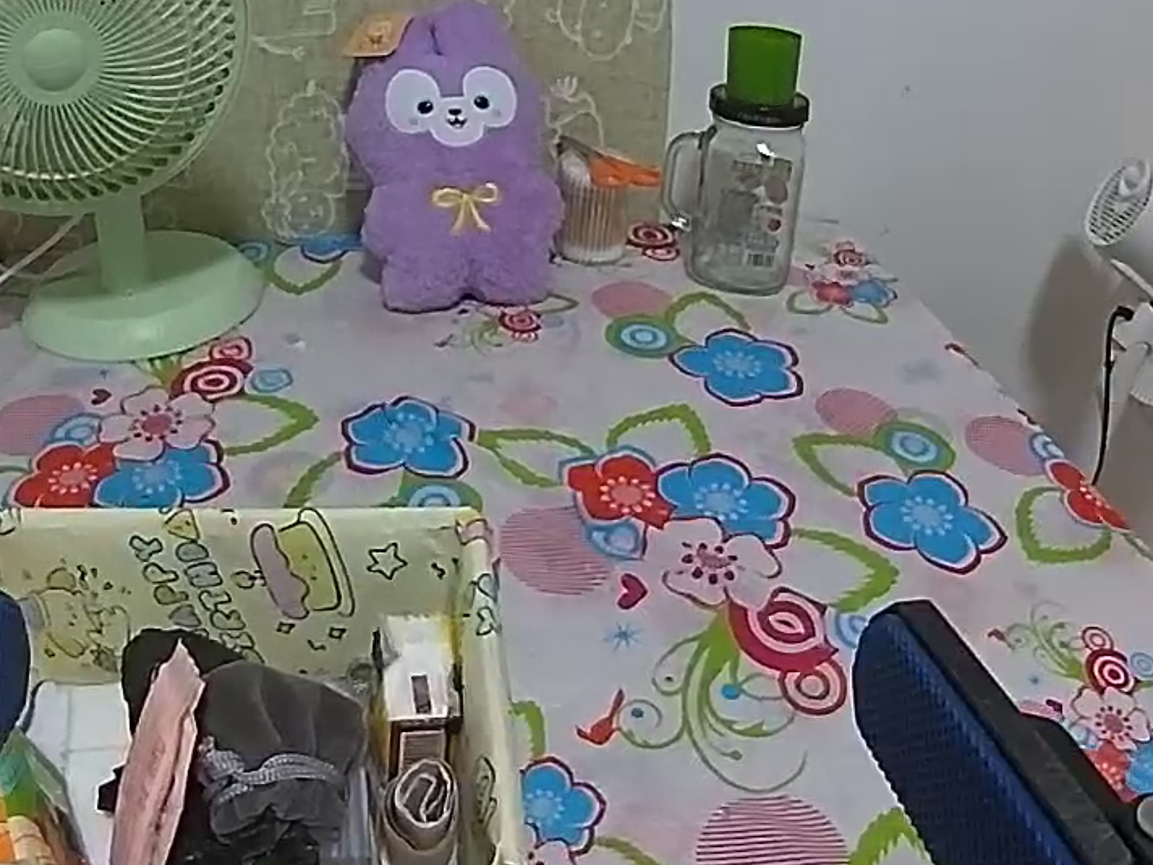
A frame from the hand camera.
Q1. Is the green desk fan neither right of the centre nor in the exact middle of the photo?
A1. Yes

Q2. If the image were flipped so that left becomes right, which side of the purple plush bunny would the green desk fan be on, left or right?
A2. Right

